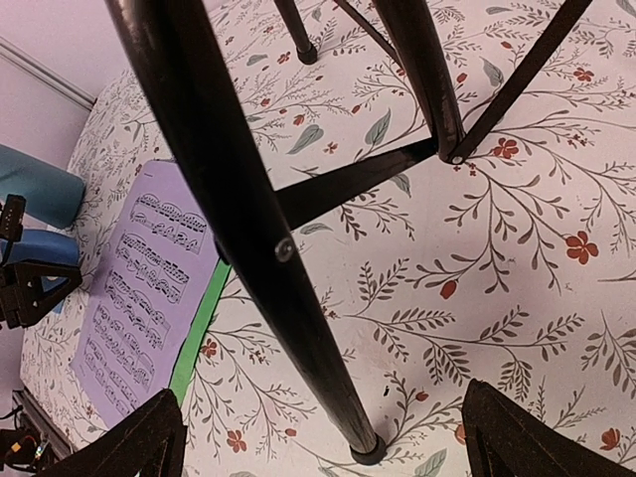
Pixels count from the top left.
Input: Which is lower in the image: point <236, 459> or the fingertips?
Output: point <236, 459>
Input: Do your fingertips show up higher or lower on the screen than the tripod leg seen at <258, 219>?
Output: lower
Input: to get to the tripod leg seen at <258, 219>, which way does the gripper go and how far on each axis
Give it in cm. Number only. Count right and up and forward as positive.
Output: (-1.2, 6.6, -1.0)
